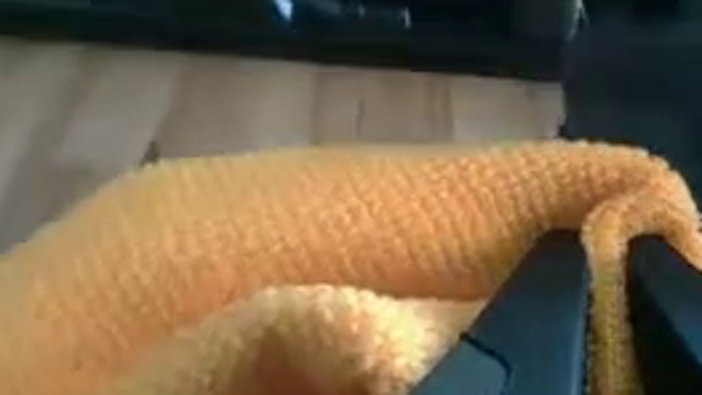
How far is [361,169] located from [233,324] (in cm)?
2.2

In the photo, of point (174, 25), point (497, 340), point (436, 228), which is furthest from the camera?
point (174, 25)

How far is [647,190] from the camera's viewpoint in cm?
9.5

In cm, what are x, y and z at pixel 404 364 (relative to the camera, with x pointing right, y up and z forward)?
(0.6, -1.7, 8.9)

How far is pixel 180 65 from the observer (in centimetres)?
41.4

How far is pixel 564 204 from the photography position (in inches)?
3.77

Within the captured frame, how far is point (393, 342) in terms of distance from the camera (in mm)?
91

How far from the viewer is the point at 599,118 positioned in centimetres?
12.7

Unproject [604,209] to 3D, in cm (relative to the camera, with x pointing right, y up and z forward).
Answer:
(2.8, -0.1, 9.5)

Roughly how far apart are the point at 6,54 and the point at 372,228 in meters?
0.35

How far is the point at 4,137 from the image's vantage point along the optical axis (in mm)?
366

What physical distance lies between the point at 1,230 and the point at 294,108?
124 mm

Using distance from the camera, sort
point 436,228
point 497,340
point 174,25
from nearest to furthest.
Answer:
point 497,340 → point 436,228 → point 174,25

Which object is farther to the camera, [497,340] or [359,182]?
[359,182]

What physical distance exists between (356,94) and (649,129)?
285mm

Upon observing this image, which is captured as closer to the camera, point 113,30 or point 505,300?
point 505,300

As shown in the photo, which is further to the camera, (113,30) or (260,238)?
(113,30)

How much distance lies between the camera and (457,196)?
98 mm

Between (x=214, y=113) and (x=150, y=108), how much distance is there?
0.03m

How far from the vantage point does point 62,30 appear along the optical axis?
0.43 metres

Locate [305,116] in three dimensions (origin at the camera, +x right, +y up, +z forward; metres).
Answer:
(-0.018, 0.036, 0.389)

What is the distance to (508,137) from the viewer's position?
1.266ft
